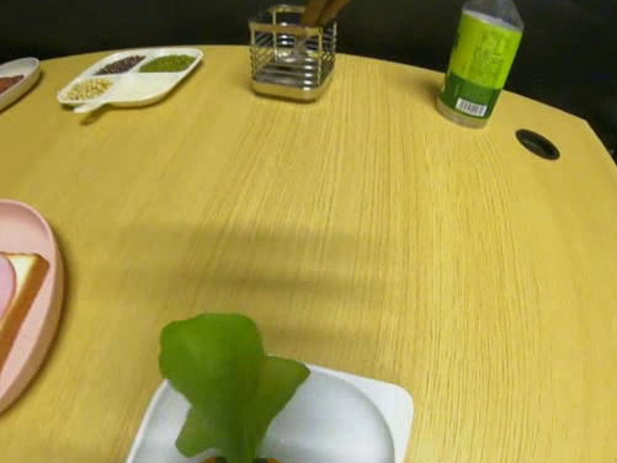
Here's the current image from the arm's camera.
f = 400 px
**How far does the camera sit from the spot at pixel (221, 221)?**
29.6cm

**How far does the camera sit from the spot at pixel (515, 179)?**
36.7cm

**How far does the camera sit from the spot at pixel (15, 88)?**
42.7cm

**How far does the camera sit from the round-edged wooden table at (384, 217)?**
30.9cm

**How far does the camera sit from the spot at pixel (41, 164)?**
34.5cm

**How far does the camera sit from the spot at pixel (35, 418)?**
18.2cm

